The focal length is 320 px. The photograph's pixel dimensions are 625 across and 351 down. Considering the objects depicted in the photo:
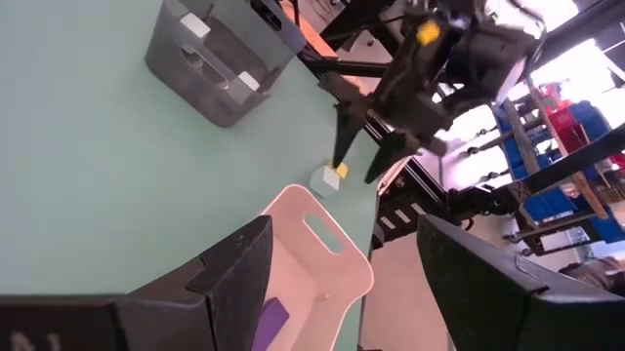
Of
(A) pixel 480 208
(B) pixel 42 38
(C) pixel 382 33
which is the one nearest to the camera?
(B) pixel 42 38

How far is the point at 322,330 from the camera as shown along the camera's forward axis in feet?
1.013

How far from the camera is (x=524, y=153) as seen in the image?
11.187ft

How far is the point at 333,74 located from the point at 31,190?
11.08 inches

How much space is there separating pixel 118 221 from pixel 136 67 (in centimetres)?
17.6

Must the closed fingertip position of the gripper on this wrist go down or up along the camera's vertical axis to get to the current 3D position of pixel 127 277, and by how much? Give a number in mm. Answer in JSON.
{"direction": "down", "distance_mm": 58}

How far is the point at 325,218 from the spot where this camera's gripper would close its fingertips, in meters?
0.220

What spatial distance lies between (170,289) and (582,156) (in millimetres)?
715

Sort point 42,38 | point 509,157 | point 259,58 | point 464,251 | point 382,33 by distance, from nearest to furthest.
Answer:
1. point 464,251
2. point 42,38
3. point 259,58
4. point 382,33
5. point 509,157

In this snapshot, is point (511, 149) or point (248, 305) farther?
point (511, 149)

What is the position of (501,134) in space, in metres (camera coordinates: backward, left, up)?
(-3.701, -2.195, 0.526)

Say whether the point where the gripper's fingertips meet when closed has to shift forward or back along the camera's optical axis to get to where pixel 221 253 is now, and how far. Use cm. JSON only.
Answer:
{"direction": "back", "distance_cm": 3.3}

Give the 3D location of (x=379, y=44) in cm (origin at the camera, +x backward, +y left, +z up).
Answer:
(-97.7, -19.9, 41.7)

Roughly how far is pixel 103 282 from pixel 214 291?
227 mm

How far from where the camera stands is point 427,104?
33.1 cm

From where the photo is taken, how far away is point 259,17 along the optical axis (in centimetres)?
44.7

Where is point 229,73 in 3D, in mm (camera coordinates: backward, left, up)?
(-324, 87, 108)

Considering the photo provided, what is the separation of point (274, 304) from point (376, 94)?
255 mm

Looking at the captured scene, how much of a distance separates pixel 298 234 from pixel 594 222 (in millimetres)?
3893

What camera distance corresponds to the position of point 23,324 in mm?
37

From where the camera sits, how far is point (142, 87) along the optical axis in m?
0.332

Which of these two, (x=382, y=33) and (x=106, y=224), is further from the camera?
(x=382, y=33)

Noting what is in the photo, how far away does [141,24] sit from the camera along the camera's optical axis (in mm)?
367

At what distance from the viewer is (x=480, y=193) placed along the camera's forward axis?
0.686 meters

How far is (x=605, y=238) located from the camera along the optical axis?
121.02 inches

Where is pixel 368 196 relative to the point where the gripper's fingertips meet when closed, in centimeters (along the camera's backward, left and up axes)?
(-42.8, -8.1, -1.1)
